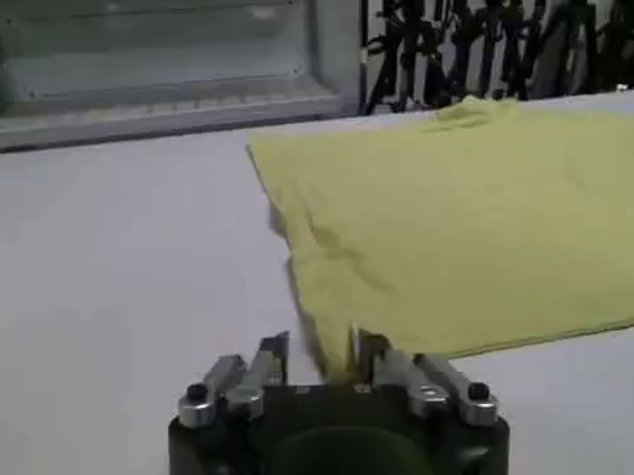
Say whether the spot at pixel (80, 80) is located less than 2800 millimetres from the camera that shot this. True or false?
True
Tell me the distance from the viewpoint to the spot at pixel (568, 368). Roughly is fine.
24 centimetres
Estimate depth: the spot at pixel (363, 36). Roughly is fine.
92 centimetres
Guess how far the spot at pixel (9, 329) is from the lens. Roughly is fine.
24 centimetres
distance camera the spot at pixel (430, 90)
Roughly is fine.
119 centimetres
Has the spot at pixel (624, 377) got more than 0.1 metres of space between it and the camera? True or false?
True
